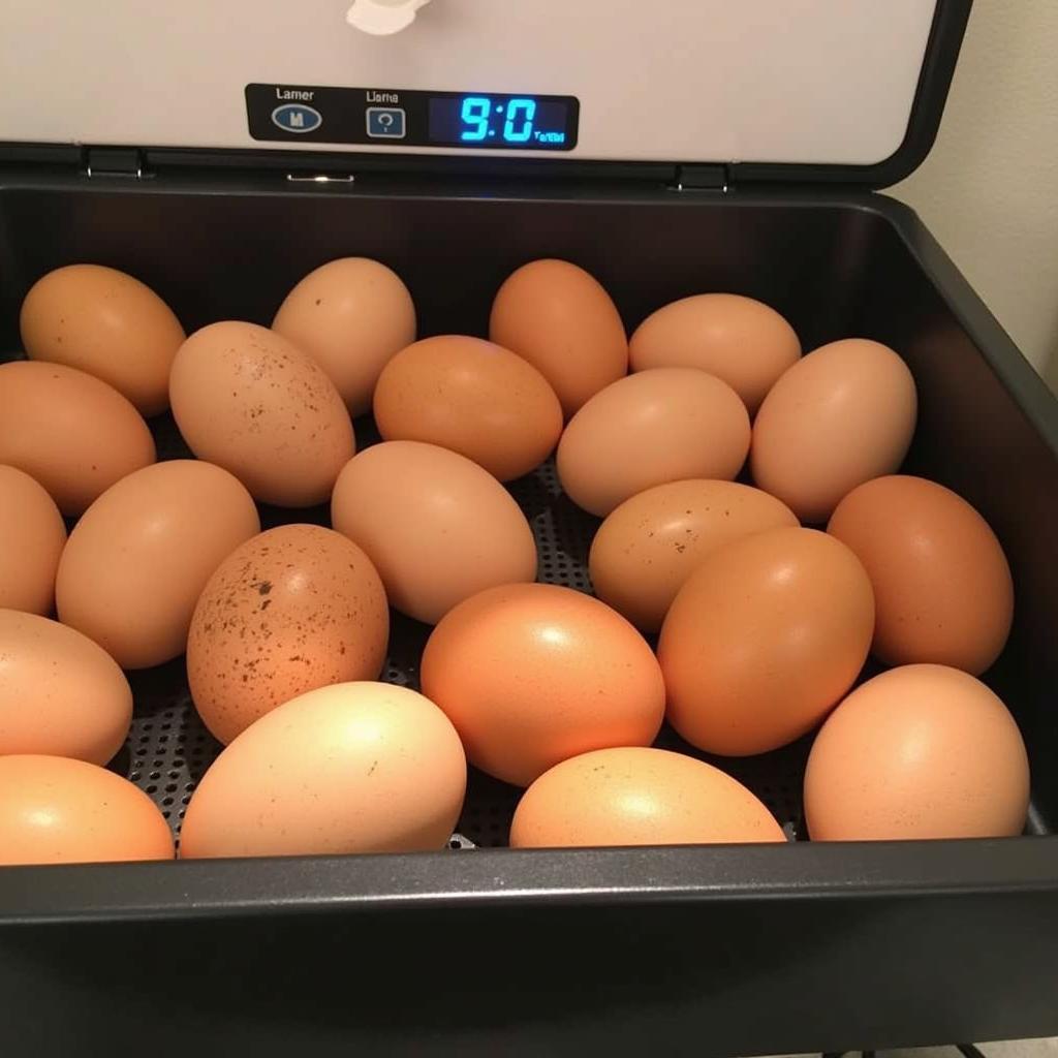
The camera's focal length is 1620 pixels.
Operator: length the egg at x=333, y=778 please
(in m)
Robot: It comes to about 0.058 m.
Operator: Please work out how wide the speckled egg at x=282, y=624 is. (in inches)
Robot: Maybe 2.0 in.
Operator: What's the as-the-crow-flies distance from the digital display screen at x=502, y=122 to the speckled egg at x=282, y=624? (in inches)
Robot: ~6.3 in
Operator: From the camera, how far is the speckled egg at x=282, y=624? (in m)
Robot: Its depth is about 0.365 m.
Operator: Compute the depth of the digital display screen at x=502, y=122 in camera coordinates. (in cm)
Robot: Roughly 44.2 cm from the viewpoint.
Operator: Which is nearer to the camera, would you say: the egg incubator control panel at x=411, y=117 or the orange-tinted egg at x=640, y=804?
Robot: That would be the orange-tinted egg.
